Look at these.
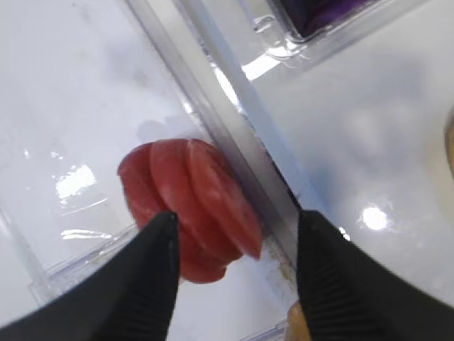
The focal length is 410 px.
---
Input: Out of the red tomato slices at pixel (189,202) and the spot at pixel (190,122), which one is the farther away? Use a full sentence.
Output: Ranking the red tomato slices at pixel (189,202) and the spot at pixel (190,122) by depth, the farther comes out as the spot at pixel (190,122).
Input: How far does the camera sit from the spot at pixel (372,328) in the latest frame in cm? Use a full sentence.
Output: The depth of the spot at pixel (372,328) in the latest frame is 6.3 cm.
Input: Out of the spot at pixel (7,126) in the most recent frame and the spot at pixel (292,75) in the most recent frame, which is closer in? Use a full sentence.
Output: The nearer to the camera, of the spot at pixel (7,126) in the most recent frame and the spot at pixel (292,75) in the most recent frame, is the spot at pixel (292,75) in the most recent frame.
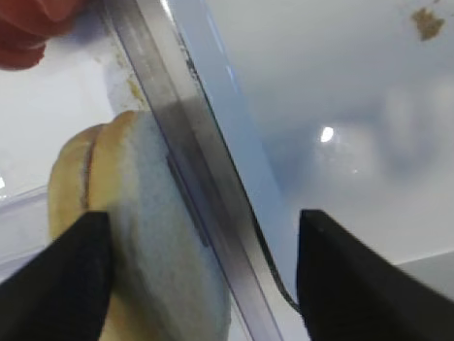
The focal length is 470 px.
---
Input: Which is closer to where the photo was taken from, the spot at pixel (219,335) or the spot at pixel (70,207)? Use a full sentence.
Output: Looking at the spot at pixel (219,335) and the spot at pixel (70,207), what sits nearer the lens is the spot at pixel (70,207).
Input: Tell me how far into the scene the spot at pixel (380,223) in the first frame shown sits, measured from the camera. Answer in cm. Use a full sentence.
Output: Measured from the camera, the spot at pixel (380,223) in the first frame shown is 24.0 cm away.
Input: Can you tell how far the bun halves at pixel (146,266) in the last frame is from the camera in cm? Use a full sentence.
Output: From the lens, the bun halves at pixel (146,266) in the last frame is about 13.3 cm away.
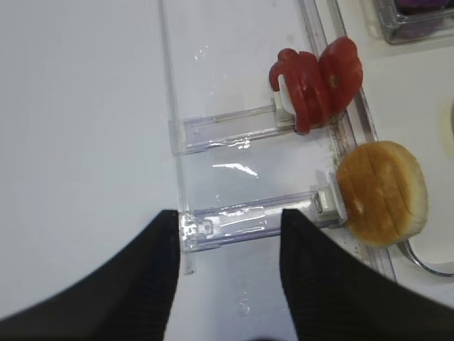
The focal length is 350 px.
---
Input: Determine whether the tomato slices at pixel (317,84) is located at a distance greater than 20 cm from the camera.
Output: Yep.
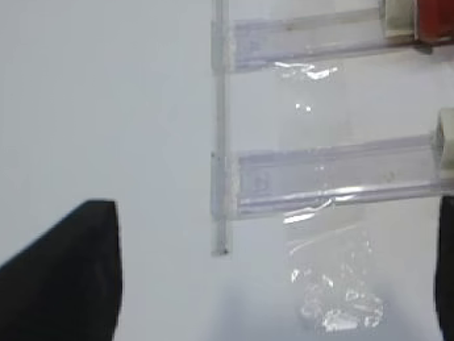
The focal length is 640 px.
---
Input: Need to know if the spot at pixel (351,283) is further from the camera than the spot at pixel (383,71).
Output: Nope.
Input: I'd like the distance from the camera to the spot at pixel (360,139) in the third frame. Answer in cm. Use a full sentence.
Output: The range from the camera to the spot at pixel (360,139) in the third frame is 35.1 cm.
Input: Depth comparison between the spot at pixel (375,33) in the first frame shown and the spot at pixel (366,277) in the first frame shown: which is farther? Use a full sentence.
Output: Of the spot at pixel (375,33) in the first frame shown and the spot at pixel (366,277) in the first frame shown, the one sitting further away is the spot at pixel (375,33) in the first frame shown.
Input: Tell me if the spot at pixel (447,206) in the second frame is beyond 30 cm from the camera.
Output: Nope.
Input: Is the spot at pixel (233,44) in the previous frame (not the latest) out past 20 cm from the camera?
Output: Yep.
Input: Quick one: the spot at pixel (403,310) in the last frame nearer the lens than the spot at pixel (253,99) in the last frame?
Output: Yep.
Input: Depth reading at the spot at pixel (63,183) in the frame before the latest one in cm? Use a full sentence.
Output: The camera's distance to the spot at pixel (63,183) in the frame before the latest one comes out to 38.3 cm.
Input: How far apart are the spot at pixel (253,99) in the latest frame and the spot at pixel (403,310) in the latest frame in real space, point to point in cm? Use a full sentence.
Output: A straight line from the spot at pixel (253,99) in the latest frame to the spot at pixel (403,310) in the latest frame would be 15.6 cm long.
